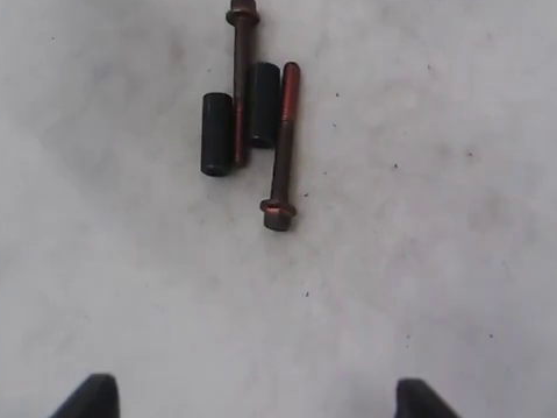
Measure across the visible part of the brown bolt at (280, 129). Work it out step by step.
Actual size: about 7.4 cm
Opposite edges: (277, 231), (283, 72)
Size in pixels = sqrt((283 - 277)^2 + (231 - 72)^2) = 159 px
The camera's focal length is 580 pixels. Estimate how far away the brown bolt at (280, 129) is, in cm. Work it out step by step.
Depth = focal length * actual size / size in pixels = 580 * 7.4 / 159 = 27.0 cm
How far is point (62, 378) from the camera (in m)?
0.299
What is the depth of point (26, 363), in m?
0.305
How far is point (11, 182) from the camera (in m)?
0.307
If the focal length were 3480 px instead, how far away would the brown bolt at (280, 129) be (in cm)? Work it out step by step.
Depth = focal length * actual size / size in pixels = 3480 * 7.4 / 159 = 162.0 cm
